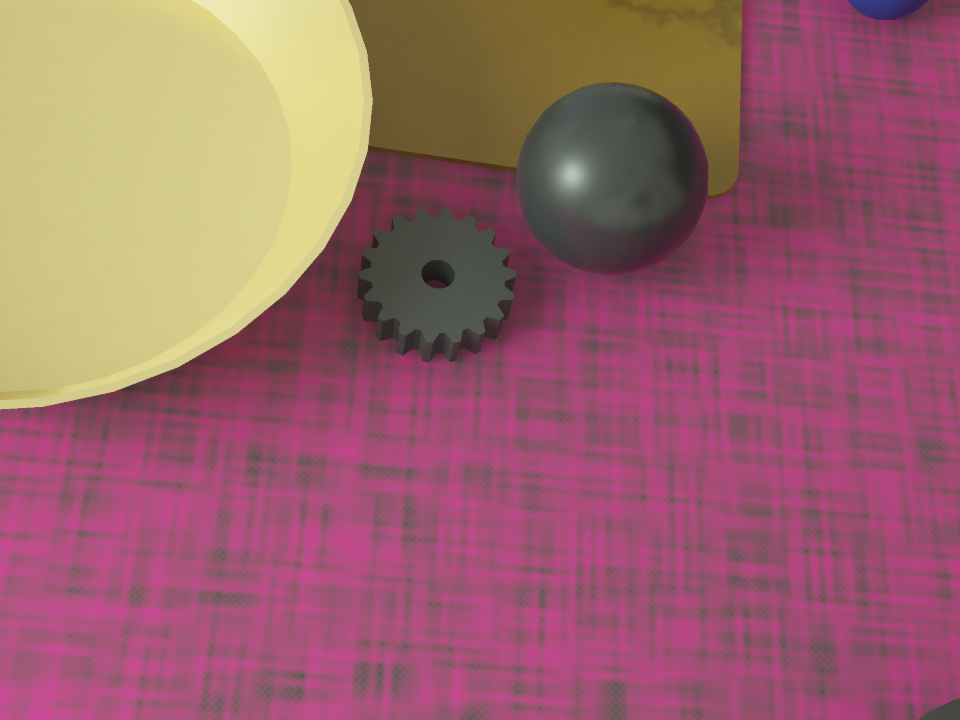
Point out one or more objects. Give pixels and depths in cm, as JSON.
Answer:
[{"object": "ball", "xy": [612, 178], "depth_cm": 51.1}]

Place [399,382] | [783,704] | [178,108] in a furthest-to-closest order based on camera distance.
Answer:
1. [178,108]
2. [399,382]
3. [783,704]

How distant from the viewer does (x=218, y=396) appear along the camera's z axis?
1.732 ft

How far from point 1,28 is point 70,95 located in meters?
0.040

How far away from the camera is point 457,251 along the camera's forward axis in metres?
0.549

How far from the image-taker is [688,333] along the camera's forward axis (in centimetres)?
56.1

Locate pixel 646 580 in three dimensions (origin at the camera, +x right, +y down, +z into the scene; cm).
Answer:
(5.5, 7.2, 51.4)

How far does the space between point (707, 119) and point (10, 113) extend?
10.24 inches

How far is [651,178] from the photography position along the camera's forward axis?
0.513 meters

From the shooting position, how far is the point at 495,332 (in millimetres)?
546

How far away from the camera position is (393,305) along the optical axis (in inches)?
21.10

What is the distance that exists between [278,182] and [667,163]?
0.143 m

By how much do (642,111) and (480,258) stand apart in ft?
0.254

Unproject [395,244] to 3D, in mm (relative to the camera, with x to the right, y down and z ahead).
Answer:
(-30, -40, 547)

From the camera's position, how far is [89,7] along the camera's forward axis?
0.590 metres

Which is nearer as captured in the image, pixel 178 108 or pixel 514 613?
pixel 514 613

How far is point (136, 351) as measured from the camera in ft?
1.722

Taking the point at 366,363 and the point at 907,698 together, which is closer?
the point at 907,698
